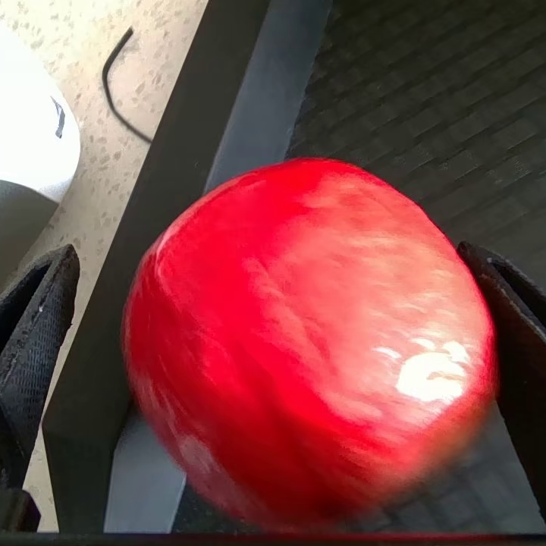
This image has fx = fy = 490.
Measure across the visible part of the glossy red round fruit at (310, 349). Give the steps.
Real span ≈ 6.7 cm
Edges: (209, 192), (402, 490)
Span in the image = √((402 - 209)² + (490 - 192)²) = 355 px
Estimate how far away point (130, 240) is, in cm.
15.2
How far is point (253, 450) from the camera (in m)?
0.086
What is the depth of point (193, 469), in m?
0.097
